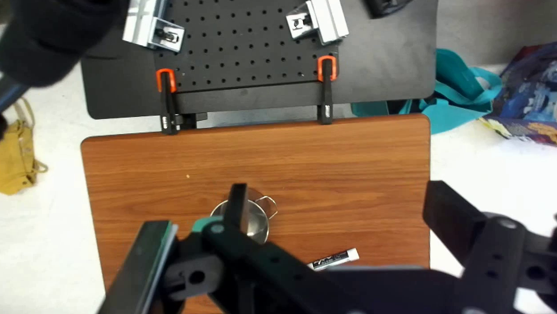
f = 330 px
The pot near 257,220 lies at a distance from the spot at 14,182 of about 53.9 inches.
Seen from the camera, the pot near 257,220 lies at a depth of 22.3 inches.
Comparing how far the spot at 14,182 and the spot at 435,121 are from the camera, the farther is the spot at 14,182.
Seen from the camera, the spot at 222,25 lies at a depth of 20.2 inches.
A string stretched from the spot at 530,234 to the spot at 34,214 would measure 71.0 inches.
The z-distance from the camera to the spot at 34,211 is 57.7 inches.
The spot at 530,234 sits 4.5 inches from the camera.
